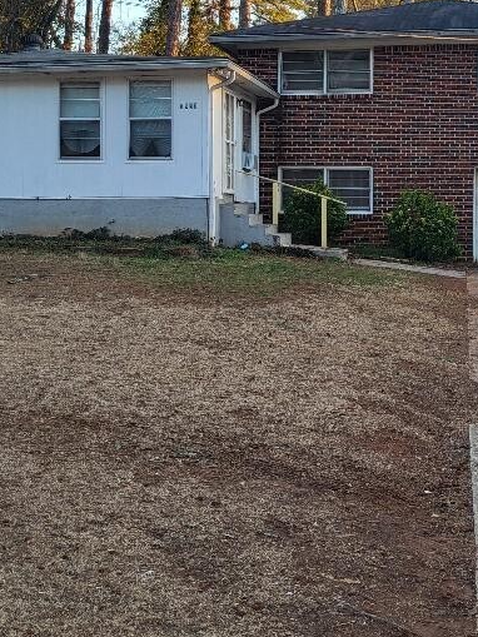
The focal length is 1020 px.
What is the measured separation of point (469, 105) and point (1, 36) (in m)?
13.8

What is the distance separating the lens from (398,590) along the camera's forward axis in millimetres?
4420

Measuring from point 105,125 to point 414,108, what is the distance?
617 cm

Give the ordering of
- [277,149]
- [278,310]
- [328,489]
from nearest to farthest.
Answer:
[328,489] < [278,310] < [277,149]

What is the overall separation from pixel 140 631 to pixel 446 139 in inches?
654

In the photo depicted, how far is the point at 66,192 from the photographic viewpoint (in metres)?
17.1

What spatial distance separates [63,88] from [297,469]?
495 inches

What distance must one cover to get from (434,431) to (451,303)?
638cm

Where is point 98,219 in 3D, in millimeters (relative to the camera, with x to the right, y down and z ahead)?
(-2333, -1655, 17037)

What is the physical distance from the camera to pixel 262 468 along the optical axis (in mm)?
5813

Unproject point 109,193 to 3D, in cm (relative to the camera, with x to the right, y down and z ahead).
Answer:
(-215, -209, 1698)

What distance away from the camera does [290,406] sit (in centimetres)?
719

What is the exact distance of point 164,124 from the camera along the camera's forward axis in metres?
16.7

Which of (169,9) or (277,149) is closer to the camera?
(277,149)

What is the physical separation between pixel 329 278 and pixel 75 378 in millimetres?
6819

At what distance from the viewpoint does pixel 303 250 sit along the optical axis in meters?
17.0

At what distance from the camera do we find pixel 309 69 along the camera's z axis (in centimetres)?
1980

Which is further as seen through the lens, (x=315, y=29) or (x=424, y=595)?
(x=315, y=29)

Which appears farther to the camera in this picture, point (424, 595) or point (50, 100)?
point (50, 100)

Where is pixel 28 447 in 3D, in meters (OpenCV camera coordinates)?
(-1.18, 0.72, 5.87)

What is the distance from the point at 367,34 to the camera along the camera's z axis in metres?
18.8

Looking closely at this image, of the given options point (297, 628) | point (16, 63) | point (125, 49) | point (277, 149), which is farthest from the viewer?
point (125, 49)

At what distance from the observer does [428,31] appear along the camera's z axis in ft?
61.7
